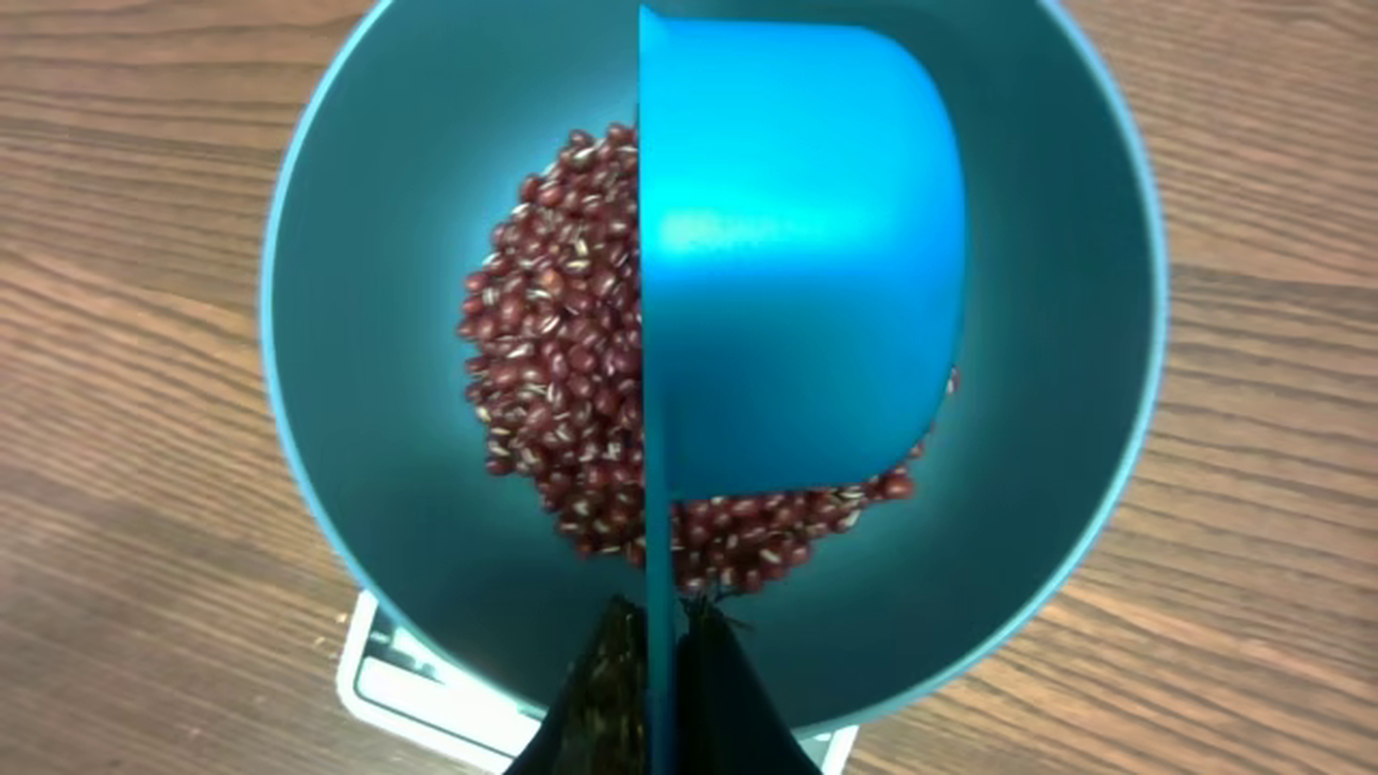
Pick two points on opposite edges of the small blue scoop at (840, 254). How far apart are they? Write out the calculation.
Physical span ≈ 4.5 cm
Endpoints: (642, 254), (963, 254)
Apparent span = 963 - 642 = 321 px
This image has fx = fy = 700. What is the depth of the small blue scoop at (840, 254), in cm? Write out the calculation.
Distance from the camera = focal length * physical span / apparent span = 700 * 4.5 / 321 = 9.8 cm
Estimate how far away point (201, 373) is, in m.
0.24
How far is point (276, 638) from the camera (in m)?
0.23
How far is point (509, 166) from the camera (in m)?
0.18
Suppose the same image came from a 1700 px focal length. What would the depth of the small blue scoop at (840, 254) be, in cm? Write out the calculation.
Distance from the camera = focal length * physical span / apparent span = 1700 * 4.5 / 321 = 23.8 cm
